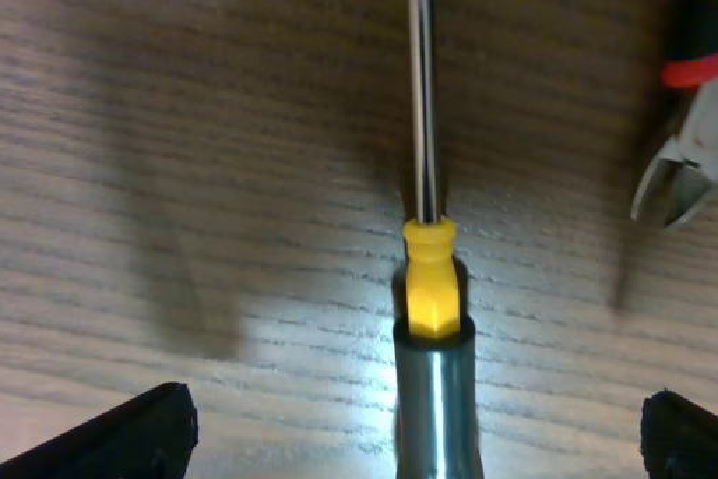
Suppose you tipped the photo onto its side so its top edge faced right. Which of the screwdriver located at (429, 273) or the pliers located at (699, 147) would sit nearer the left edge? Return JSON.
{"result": "the screwdriver"}
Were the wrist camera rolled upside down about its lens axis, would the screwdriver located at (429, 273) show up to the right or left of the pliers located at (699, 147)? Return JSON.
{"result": "right"}
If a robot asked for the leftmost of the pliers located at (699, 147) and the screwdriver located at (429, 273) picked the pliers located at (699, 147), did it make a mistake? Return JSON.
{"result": "yes"}
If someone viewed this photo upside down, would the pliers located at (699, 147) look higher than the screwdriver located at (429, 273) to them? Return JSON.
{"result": "no"}
